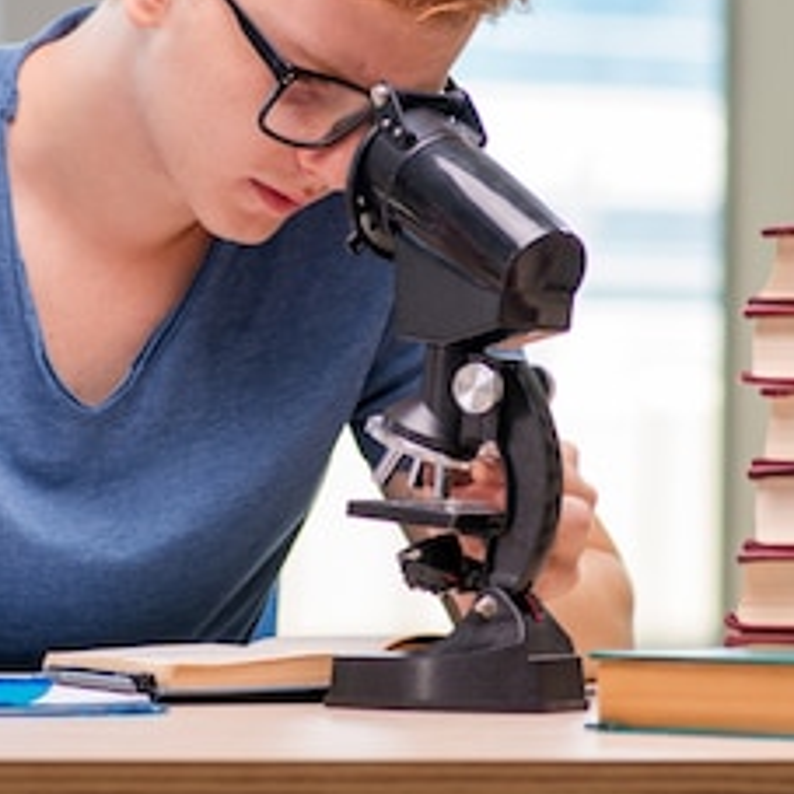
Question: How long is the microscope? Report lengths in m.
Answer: 0.24 metres

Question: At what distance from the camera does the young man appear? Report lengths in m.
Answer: 2.16 metres

